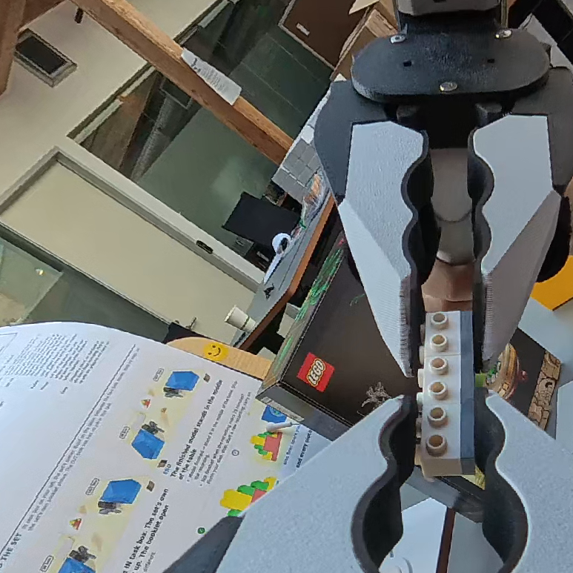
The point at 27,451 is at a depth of 0.58 meters.
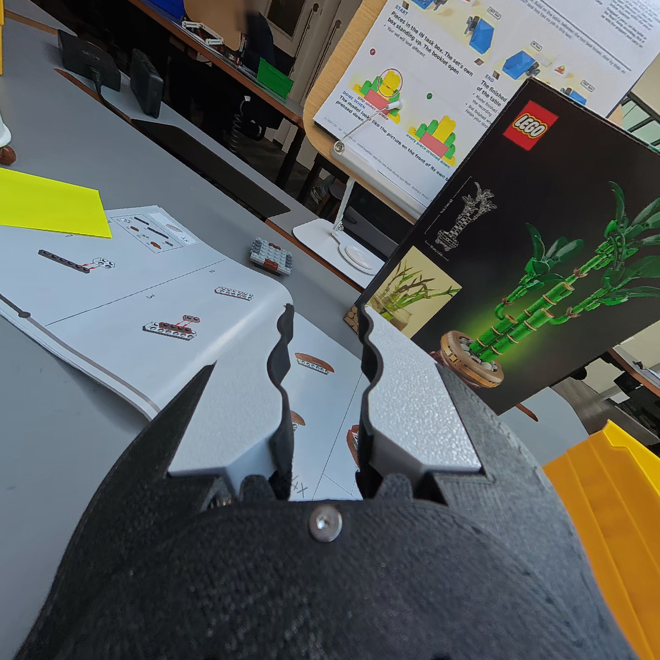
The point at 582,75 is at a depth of 0.31 meters.
